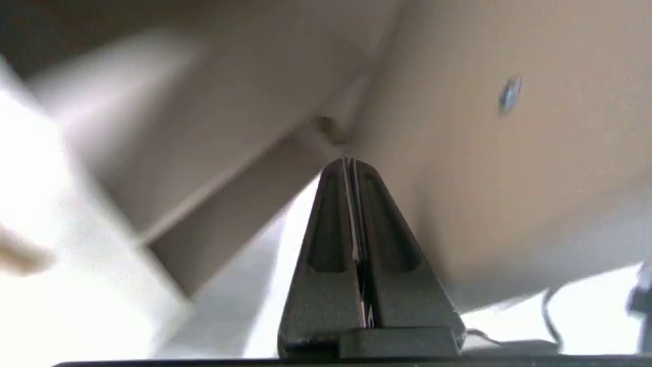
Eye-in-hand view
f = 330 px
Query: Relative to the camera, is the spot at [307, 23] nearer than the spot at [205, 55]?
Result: no
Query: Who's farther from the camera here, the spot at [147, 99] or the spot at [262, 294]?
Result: spot at [262, 294]
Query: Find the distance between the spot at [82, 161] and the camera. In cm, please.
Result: 31.6
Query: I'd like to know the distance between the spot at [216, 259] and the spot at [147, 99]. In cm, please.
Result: 29.9
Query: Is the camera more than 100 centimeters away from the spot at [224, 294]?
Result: no
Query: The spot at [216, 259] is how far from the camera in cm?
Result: 56.6
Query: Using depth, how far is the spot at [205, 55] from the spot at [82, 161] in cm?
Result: 19.6
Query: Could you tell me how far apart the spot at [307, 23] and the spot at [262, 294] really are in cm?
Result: 53.0
